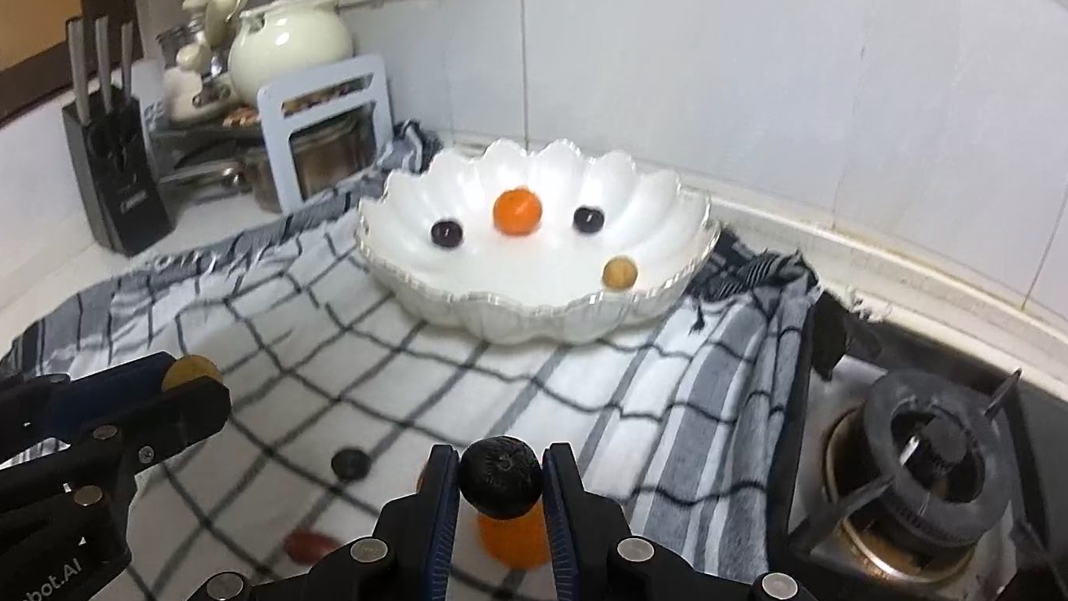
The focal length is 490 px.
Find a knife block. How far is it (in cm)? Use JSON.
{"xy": [129, 218], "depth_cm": 48.3}
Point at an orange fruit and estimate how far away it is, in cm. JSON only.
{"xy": [517, 210], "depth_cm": 42.6}
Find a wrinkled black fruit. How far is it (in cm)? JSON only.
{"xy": [499, 473], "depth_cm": 11.7}
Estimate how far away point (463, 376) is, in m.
0.314
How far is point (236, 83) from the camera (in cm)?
46.8
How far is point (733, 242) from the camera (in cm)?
40.1
